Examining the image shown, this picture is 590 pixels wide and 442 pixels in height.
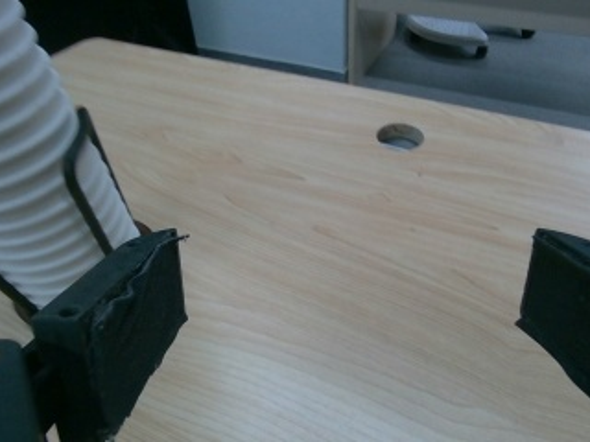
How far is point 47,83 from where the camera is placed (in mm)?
204

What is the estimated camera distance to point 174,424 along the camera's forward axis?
23.6cm

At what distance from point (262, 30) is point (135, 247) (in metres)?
1.681

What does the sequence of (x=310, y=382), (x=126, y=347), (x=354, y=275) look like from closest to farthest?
1. (x=126, y=347)
2. (x=310, y=382)
3. (x=354, y=275)

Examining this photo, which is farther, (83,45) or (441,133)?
(83,45)

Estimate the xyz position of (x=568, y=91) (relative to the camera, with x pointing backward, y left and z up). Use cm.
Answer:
(-145.3, -103.9, 49.3)

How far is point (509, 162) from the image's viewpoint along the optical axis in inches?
14.66

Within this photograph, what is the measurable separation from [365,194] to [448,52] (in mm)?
1671

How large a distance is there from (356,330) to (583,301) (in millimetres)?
203

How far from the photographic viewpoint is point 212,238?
335mm

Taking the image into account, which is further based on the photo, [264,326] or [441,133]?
[441,133]

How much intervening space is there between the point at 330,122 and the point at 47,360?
1.337ft

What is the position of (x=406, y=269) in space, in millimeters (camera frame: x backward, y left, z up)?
(-296, -84, -37)

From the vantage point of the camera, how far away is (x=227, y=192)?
1.221 ft

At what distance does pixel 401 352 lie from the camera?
253 mm

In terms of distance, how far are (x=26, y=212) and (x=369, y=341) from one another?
0.212 metres

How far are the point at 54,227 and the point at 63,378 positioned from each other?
19.6 cm

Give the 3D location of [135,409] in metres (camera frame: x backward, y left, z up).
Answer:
(-0.243, 0.095, -0.113)

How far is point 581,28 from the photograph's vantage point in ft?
3.639

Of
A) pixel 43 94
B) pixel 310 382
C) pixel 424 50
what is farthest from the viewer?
pixel 424 50

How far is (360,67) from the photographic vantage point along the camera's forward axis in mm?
1591

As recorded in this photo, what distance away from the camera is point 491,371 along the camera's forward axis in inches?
9.38

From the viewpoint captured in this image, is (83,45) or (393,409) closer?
(393,409)
